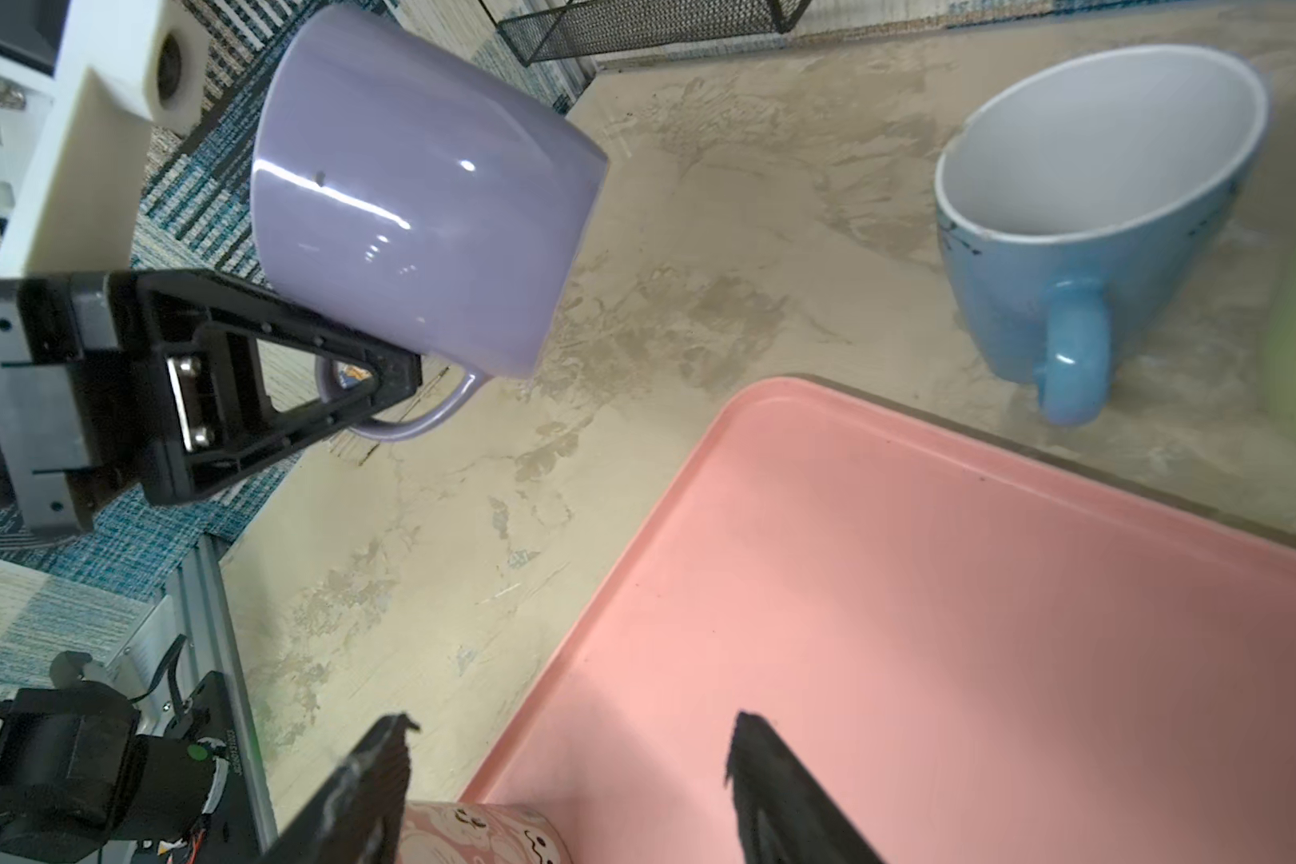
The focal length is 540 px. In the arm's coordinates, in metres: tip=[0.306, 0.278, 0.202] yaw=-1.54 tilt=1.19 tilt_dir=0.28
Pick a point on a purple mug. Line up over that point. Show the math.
Purple mug: at (427, 187)
Where the gripper would land: (798, 823)
Error right in the picture: about -0.015 m
Error up in the picture: about 0.123 m
Picture right, in the arm's axes = (cos(yaw), sin(yaw)) = (cos(-1.54), sin(-1.54)) = (0.031, -1.000)
Picture up, in the arm's axes = (-sin(yaw), cos(yaw)) = (1.000, 0.031)
Move = error right * picture right + error up * picture up = -0.015 * (0.031, -1.000) + 0.123 * (1.000, 0.031) = (0.123, 0.019) m
Goal = tip + move = (0.306, 0.278) + (0.123, 0.019) = (0.429, 0.297) m
Length of the move = sqrt(0.123^2 + 0.019^2) = 0.124 m
Lined up before the move (within 0.02 m)? 0.124 >= 0.02, so no
